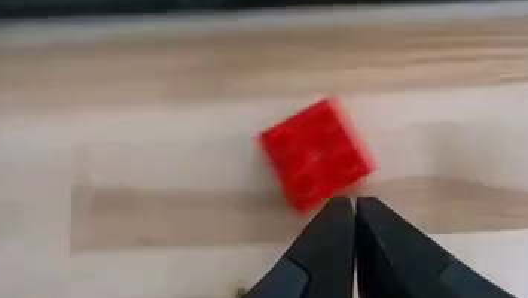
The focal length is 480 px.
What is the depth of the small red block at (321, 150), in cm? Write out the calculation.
Physical size ≈ 3.2 cm
Endpoints: (275, 177), (353, 133)
Size in pixels = √((353 − 275)² + (177 − 133)²) = 90 px
Depth = focal length × physical size / size in pixels = 480 × 3.2 / 90 = 17.1 cm
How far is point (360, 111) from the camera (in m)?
0.188
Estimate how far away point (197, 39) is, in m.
0.194
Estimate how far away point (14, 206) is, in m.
0.179
